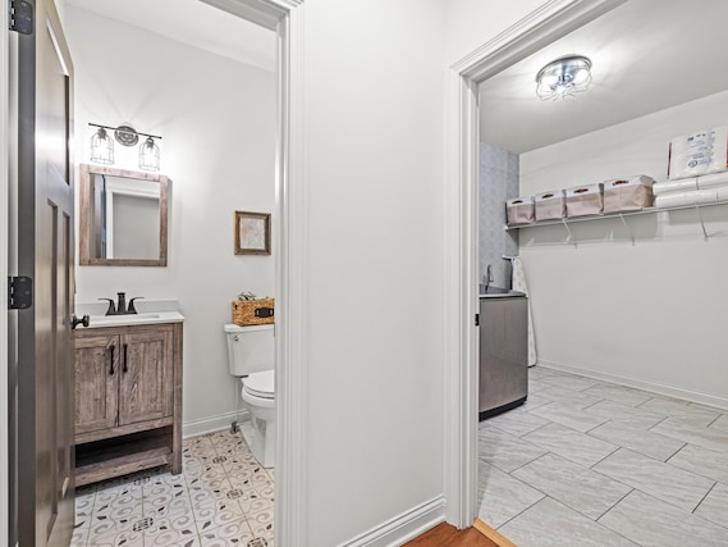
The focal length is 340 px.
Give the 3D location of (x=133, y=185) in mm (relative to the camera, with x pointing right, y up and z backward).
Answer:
(-1514, 582, -2279)

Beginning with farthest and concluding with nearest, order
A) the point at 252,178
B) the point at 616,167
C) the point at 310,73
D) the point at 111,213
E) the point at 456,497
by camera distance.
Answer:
the point at 616,167 → the point at 252,178 → the point at 111,213 → the point at 456,497 → the point at 310,73

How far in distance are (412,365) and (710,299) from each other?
3136 mm

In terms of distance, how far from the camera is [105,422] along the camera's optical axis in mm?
1816

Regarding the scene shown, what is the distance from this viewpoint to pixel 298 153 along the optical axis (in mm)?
1182

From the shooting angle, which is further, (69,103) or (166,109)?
(166,109)

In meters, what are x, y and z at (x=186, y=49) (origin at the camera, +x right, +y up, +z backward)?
(-1.25, 1.57, -2.43)

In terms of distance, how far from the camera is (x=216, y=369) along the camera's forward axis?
8.29ft

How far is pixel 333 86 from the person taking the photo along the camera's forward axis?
1270mm

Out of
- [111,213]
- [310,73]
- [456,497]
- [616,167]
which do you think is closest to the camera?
[310,73]

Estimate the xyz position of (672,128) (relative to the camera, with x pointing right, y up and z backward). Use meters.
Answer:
(2.88, 1.35, -3.16)

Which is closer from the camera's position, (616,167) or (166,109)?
(166,109)

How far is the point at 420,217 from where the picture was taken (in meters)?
1.52

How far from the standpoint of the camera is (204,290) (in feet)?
8.20

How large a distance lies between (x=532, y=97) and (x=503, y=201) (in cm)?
143

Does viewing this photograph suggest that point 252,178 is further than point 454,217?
Yes

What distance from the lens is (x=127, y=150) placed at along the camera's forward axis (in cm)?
227

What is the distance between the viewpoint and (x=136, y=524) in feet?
5.23

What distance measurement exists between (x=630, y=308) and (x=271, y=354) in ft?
11.4

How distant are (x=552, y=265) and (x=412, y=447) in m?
3.42

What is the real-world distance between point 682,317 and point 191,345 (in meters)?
4.17

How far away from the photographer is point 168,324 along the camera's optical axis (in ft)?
6.44

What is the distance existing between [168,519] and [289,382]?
1.13 meters
